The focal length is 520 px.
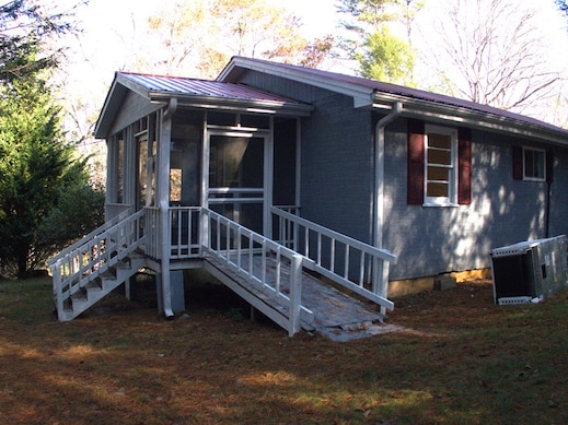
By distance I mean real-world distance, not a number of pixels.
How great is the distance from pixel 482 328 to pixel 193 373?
3386 mm

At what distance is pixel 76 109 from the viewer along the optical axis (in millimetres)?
26588

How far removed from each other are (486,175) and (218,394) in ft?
24.3

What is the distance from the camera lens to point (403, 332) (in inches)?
242

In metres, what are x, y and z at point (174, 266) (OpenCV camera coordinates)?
(-1.66, 0.81, 7.81)

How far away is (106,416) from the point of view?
4003 millimetres

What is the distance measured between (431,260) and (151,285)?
6060mm

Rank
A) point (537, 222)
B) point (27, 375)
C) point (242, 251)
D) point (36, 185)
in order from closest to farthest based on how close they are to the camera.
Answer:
point (27, 375), point (242, 251), point (537, 222), point (36, 185)

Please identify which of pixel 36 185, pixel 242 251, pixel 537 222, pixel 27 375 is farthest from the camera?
pixel 36 185

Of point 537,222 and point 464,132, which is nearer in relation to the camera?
point 464,132

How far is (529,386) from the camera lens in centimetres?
407

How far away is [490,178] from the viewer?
33.0 feet

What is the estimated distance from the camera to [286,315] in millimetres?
6268

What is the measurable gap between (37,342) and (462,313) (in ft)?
18.4

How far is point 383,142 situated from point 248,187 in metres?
2.34

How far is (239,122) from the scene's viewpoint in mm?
8422

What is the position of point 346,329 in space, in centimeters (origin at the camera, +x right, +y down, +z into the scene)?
(74, 139, 621)

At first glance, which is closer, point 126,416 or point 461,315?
point 126,416

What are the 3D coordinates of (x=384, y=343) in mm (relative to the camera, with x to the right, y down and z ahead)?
(1091, 1424, 5665)

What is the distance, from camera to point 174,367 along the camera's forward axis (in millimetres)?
5232

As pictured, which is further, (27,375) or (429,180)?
(429,180)

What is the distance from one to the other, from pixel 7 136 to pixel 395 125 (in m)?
12.0

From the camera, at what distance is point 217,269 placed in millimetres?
7650
